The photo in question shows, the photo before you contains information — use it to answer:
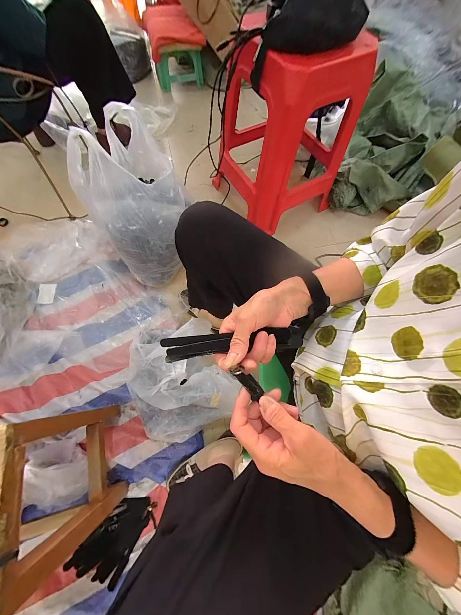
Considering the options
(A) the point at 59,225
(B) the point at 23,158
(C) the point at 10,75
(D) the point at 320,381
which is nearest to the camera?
(D) the point at 320,381

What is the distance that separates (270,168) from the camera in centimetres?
75.0

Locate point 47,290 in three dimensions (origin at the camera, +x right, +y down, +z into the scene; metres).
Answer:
(-0.646, -0.060, 0.776)

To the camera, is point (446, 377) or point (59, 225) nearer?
point (446, 377)

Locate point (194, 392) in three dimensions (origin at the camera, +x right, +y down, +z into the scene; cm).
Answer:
(-9.3, 22.1, 57.4)

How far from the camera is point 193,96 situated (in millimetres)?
1231

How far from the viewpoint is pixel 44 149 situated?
41.00 inches

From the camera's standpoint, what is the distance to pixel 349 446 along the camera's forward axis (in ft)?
0.814

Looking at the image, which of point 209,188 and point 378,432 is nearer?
point 378,432

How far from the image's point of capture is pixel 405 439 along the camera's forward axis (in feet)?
0.662

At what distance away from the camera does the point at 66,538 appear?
36.1cm

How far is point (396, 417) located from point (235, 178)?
871 millimetres

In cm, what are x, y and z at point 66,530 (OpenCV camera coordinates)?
(-28.2, 38.2, 37.9)

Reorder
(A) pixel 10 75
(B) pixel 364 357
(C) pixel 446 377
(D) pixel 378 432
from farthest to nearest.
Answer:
(A) pixel 10 75, (B) pixel 364 357, (D) pixel 378 432, (C) pixel 446 377

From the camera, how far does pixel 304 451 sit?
0.204 meters

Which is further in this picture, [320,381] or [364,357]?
[320,381]

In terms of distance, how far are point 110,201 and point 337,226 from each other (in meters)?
0.870

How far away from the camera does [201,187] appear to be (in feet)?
3.279

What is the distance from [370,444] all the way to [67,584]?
756 millimetres

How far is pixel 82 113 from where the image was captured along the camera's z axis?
1024mm

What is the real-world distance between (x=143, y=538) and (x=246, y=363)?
639 millimetres

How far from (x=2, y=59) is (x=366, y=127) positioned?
4.415 feet

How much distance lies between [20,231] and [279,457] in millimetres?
1037
